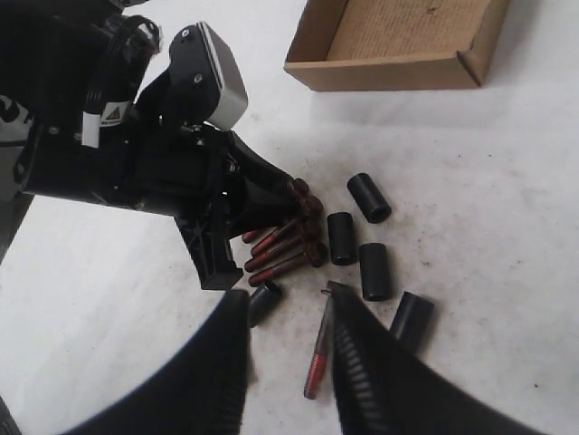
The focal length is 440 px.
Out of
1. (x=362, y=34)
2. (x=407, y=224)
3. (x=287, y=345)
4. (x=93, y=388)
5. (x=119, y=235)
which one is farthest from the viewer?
(x=119, y=235)

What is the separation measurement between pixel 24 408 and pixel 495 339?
1.726 feet

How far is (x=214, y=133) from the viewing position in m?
0.284

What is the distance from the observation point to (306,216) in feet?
1.087

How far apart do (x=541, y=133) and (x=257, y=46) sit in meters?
0.311

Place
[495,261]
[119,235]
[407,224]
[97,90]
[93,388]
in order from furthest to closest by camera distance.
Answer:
[119,235], [93,388], [407,224], [495,261], [97,90]

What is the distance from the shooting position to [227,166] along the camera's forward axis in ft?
1.042

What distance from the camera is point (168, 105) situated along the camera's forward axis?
253 mm

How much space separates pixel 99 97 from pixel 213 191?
8.8cm

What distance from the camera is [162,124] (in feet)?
0.857

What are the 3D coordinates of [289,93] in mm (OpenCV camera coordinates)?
(-1, -97, 416)

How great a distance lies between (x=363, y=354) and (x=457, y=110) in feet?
0.820

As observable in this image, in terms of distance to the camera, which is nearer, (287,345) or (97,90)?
(97,90)

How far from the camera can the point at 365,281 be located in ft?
0.916

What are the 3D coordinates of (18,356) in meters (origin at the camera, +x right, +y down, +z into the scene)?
(-0.347, 0.203, 0.571)

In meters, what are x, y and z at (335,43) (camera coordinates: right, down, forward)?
(0.040, -0.137, 0.396)

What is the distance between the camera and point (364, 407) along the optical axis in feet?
0.262

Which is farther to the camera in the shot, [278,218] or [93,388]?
[93,388]

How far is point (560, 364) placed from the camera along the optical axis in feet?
0.697

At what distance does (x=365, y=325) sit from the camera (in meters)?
0.095

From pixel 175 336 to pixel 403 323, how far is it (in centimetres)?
22.3

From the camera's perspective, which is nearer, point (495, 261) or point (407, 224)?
point (495, 261)

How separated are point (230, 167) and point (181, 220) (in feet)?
0.167
